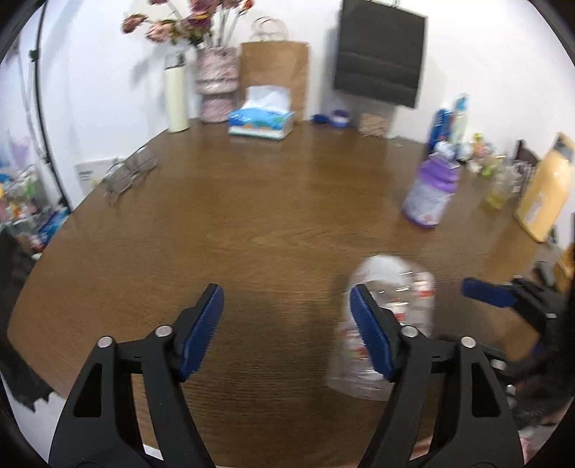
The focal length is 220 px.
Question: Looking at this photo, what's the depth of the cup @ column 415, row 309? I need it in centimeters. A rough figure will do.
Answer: The distance between the lens and the cup @ column 415, row 309 is 12 centimeters.

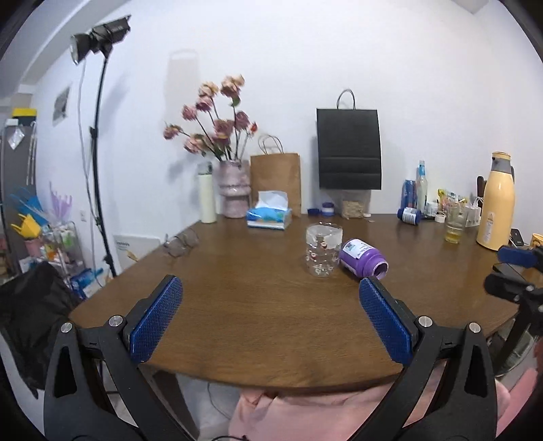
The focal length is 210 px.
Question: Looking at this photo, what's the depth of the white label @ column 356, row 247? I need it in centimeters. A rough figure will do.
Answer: The distance between the lens and the white label @ column 356, row 247 is 38 centimeters.

